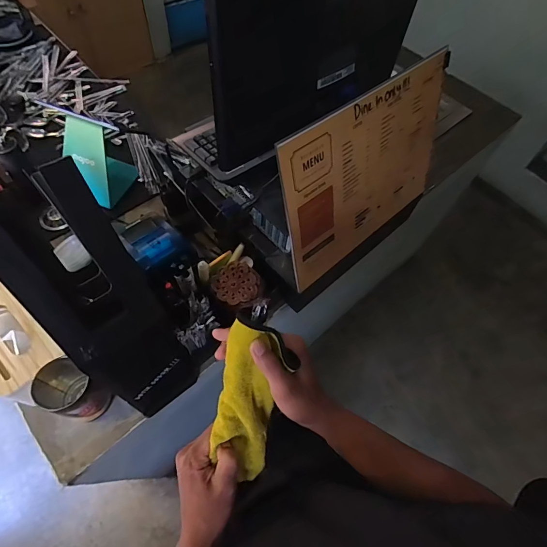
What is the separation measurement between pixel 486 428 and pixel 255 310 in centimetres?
151.8

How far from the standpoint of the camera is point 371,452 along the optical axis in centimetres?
40.6

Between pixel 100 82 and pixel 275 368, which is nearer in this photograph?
pixel 275 368

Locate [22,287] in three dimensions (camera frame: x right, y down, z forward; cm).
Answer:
(-24.9, 1.4, 35.1)

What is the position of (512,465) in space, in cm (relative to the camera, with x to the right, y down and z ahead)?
(89.2, 71.7, 131.9)

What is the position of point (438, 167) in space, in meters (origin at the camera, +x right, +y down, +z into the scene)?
(0.544, -0.349, 1.168)

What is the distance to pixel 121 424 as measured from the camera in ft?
2.11

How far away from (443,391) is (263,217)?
4.415 feet

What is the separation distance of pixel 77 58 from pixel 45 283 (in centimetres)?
117.6

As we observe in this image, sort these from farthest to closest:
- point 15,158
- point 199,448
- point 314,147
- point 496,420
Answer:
point 496,420 → point 15,158 → point 314,147 → point 199,448

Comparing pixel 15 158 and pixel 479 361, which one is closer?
pixel 15 158

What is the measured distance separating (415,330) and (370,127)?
4.528 ft

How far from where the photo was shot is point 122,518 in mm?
1307

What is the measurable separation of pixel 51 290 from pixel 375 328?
156.4 cm

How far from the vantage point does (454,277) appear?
178.2 cm

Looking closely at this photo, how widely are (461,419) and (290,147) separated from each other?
1506mm

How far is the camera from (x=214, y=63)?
0.44 metres

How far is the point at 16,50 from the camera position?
118.0 centimetres

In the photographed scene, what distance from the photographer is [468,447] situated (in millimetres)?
1425

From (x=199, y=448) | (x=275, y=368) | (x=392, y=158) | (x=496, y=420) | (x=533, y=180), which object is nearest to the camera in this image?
(x=275, y=368)

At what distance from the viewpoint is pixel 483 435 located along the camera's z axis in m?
1.44

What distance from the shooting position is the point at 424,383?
1.62 m

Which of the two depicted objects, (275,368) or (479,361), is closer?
(275,368)
